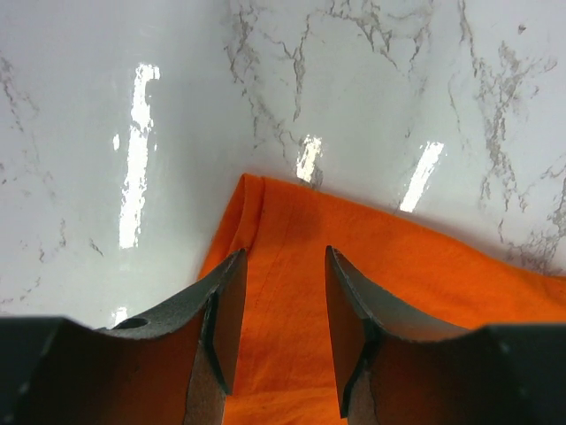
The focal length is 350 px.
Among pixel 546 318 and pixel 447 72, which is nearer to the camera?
pixel 447 72

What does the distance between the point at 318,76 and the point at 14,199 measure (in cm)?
12.7

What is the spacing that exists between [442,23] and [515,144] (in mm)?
75

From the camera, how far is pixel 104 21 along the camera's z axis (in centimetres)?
11.3

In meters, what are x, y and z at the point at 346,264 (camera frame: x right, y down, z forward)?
(0.020, 0.018, 0.122)

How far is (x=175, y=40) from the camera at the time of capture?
0.12 m

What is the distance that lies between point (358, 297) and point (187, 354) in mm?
46

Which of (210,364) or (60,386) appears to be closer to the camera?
(60,386)

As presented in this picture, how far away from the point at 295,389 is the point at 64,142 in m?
0.17

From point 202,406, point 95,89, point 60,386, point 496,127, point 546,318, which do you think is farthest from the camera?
point 546,318

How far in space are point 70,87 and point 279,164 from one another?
0.08m

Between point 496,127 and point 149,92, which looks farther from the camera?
point 496,127

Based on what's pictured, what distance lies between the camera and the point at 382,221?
17.0 centimetres

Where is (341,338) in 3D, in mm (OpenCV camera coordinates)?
(16, 37, 104)

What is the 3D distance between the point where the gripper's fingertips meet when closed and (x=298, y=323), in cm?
5.7

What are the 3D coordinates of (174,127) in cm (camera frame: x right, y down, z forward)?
(-4.4, -3.3, 13.3)

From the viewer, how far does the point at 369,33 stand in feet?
0.43

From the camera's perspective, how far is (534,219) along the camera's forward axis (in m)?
0.20

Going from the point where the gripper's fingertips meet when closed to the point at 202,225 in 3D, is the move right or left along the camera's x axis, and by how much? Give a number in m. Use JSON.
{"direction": "left", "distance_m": 0.036}

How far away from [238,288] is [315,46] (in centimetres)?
9.4

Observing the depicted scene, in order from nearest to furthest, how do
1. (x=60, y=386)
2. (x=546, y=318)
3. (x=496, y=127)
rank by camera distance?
1. (x=60, y=386)
2. (x=496, y=127)
3. (x=546, y=318)

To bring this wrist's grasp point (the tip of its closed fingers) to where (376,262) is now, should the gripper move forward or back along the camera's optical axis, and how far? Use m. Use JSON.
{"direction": "forward", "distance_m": 0.031}

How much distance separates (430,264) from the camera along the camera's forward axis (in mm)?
185

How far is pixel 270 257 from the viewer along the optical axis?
0.540 ft

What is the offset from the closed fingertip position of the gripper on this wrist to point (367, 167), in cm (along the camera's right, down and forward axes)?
(3.8, -4.0, 1.0)

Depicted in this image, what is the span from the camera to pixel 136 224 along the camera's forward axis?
147mm

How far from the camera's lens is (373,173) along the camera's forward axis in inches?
6.34
